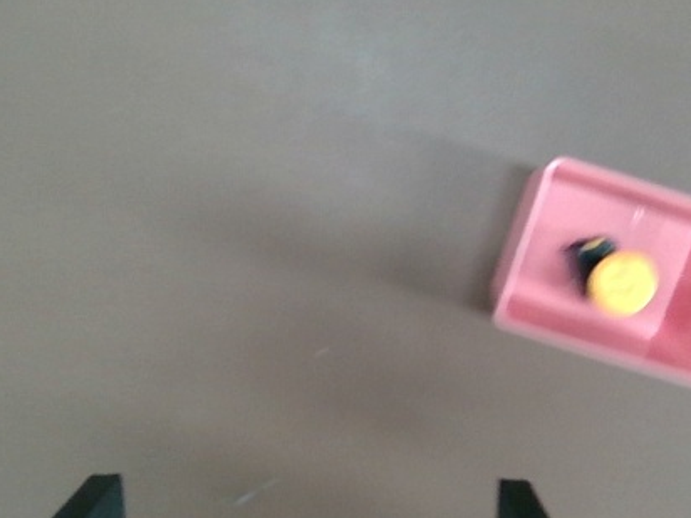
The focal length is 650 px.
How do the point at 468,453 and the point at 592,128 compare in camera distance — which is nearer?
the point at 592,128

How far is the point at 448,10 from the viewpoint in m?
0.440

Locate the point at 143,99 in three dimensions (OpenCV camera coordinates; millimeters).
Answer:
(-142, -112, 459)

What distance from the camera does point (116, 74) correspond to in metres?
0.457

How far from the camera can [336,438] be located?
1.619ft

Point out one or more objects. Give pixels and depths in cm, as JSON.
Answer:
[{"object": "button", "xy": [621, 280], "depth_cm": 38.6}, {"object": "box", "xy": [539, 307], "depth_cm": 46.1}]

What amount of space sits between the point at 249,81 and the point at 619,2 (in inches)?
10.19

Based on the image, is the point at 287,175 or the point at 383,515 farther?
the point at 383,515

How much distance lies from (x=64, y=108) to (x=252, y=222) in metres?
0.155

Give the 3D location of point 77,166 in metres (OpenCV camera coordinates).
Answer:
(-0.192, -0.066, 0.469)

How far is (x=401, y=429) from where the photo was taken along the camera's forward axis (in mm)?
490

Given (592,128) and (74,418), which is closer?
(592,128)

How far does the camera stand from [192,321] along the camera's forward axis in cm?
48.3

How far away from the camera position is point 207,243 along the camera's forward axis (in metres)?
0.474

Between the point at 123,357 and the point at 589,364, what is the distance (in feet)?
1.142

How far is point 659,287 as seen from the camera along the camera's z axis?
0.462 metres

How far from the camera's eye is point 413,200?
0.463m

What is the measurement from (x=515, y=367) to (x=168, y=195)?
0.284 metres
